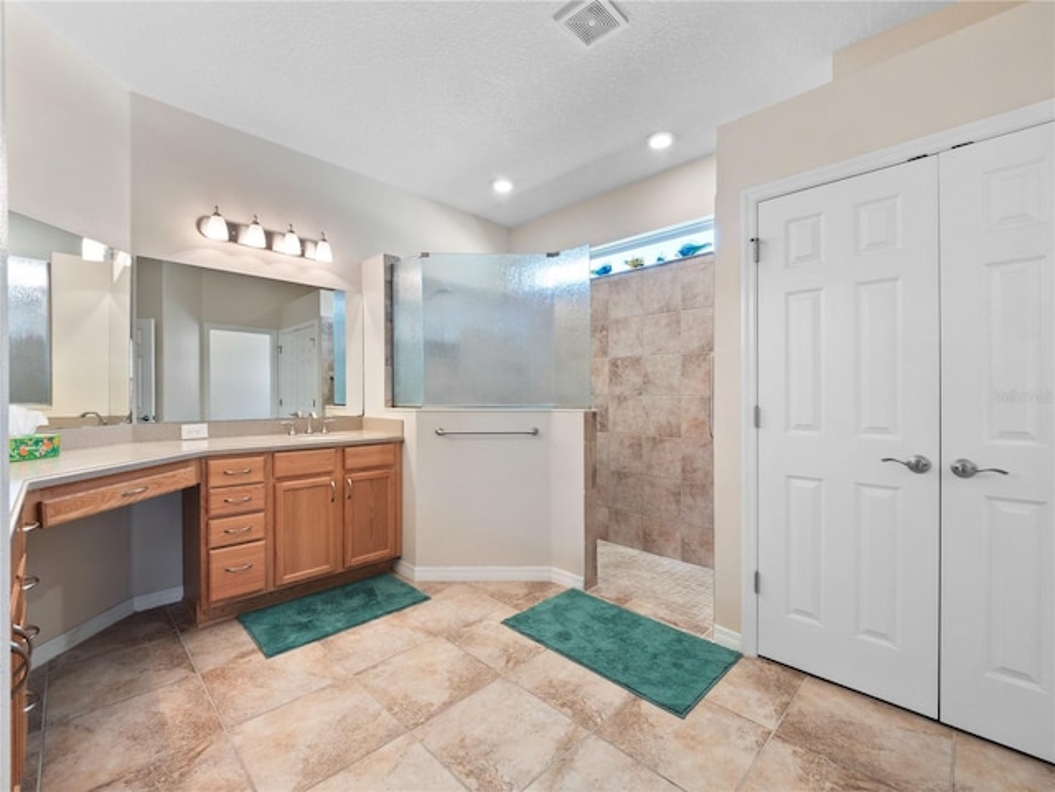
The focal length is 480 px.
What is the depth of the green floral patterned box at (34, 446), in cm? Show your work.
Opposite edges: (9, 449), (60, 444)
Actual size ≈ 22.4 cm
Size in pixels = √((60 − 9)² + (449 − 444)²) = 51 px
Depth = focal length × actual size / size in pixels = 480 × 22.4 / 51 = 210.8 cm
